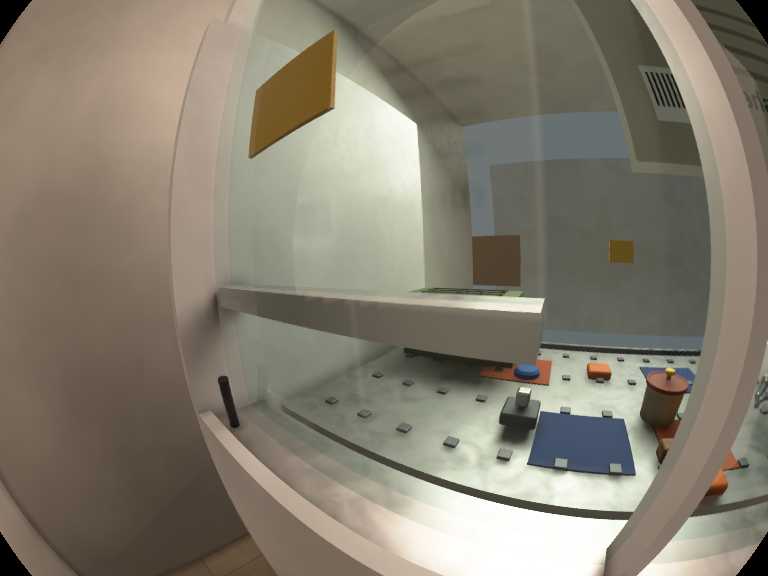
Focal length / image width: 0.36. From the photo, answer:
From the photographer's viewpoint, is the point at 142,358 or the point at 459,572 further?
the point at 142,358

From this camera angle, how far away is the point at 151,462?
0.592 m

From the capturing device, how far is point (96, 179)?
0.464 meters

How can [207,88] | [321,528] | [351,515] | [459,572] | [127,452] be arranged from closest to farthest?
[459,572]
[321,528]
[351,515]
[207,88]
[127,452]

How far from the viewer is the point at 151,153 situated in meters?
0.610

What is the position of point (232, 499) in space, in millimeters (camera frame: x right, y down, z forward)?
(-394, 551, 486)

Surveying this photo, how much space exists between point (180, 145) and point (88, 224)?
506 mm

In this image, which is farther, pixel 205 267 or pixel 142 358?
pixel 142 358

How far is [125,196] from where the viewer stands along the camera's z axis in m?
0.564

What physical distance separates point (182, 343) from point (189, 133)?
42.9cm

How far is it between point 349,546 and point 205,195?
0.628 meters

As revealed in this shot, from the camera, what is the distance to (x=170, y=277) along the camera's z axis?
0.428 metres

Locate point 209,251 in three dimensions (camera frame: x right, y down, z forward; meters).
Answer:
(-0.356, -0.074, 0.478)

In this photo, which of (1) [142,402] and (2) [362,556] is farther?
(1) [142,402]

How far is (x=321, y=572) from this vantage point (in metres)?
0.258

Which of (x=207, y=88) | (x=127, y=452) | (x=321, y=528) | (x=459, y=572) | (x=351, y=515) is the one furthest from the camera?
(x=127, y=452)

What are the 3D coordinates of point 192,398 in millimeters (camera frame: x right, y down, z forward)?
(-410, 237, 455)

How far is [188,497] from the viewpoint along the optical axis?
0.675 meters

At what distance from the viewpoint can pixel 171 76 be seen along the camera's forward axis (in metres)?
0.580

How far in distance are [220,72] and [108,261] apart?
64.4 centimetres

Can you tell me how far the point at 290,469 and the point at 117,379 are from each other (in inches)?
29.10

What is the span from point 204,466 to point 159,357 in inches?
19.30

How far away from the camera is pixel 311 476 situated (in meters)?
0.342
